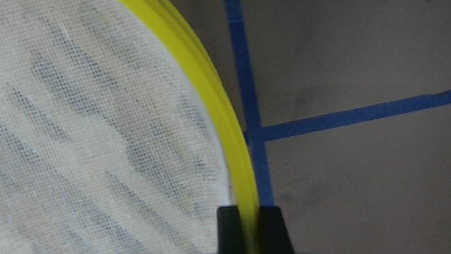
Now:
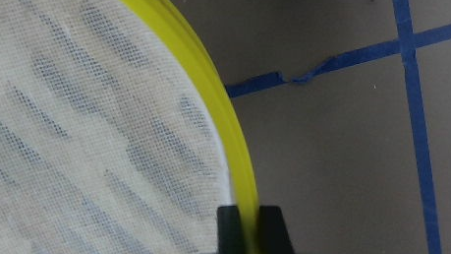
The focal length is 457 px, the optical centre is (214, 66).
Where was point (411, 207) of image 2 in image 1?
out of view
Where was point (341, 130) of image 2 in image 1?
out of view
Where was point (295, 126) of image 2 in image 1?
out of view
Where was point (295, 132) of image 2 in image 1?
out of view
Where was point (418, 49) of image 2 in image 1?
out of view
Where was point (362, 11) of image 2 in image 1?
out of view
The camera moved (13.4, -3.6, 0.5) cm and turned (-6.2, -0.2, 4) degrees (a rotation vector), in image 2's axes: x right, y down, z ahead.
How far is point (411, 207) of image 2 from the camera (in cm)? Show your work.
In image 1: out of view, so can't triangulate
Estimated depth ≈ 32.9 cm
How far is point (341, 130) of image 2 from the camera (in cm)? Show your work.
In image 1: out of view, so can't triangulate
Estimated depth ≈ 30.9 cm
